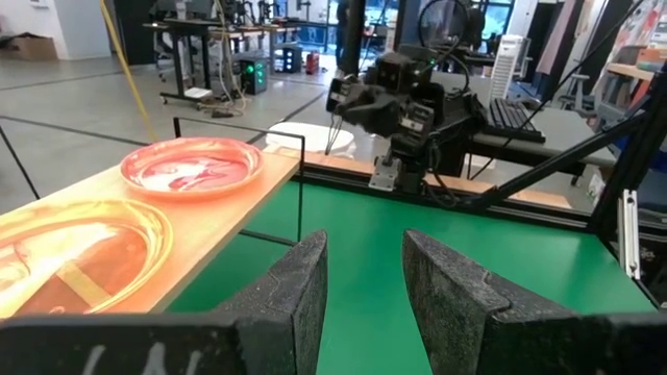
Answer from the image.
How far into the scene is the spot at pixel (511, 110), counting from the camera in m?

The spot at pixel (511, 110) sits about 1.1 m away.

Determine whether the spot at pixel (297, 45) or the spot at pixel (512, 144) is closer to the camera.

Pretty sure it's the spot at pixel (512, 144).

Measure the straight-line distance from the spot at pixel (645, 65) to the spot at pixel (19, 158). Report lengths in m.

4.4 m

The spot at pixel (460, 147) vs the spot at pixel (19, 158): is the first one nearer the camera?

Yes.

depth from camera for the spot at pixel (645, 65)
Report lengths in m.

2.3 m from the camera.

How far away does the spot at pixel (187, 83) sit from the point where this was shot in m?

The spot at pixel (187, 83) sits about 3.8 m away.

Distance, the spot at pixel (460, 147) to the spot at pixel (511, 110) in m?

approx 0.3 m

